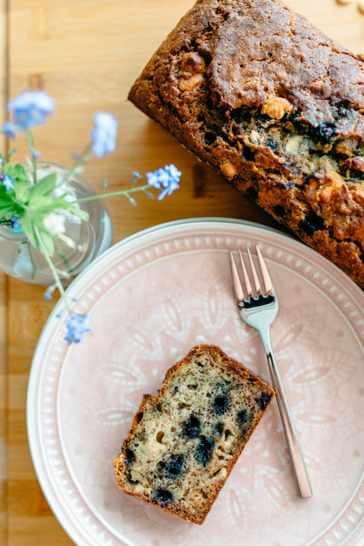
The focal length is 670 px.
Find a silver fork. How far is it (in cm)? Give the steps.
Pixel: (263, 321)
Edge pixels: (247, 249), (306, 496)
Apparent span = √((306 − 247)² + (496 − 249)²) = 254 px
Real span ≈ 15.7 cm
Depth = focal length × real span / apparent span = 670 × 15.7 / 254 = 41.4 cm
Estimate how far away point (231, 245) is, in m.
0.42
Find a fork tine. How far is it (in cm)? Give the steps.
Pixel: (236, 280)
Edge pixels: (230, 250), (241, 300)
Apparent span = √((241 − 230)² + (300 − 250)²) = 51 px
Real span ≈ 3.2 cm
Depth = focal length × real span / apparent span = 670 × 3.2 / 51 = 42.0 cm
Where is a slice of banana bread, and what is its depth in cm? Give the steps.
Pixel: (191, 433)
Edge pixels: (148, 500), (235, 361)
Apparent span = √((235 − 148)² + (500 − 361)²) = 164 px
Real span ≈ 10.0 cm
Depth = focal length × real span / apparent span = 670 × 10.0 / 164 = 40.9 cm
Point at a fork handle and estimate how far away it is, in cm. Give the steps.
Pixel: (287, 424)
Edge pixels: (264, 332), (306, 496)
Apparent span = √((306 − 264)² + (496 − 332)²) = 169 px
Real span ≈ 10.4 cm
Depth = focal length × real span / apparent span = 670 × 10.4 / 169 = 41.2 cm
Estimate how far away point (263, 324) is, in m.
0.41
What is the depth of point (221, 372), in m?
0.41
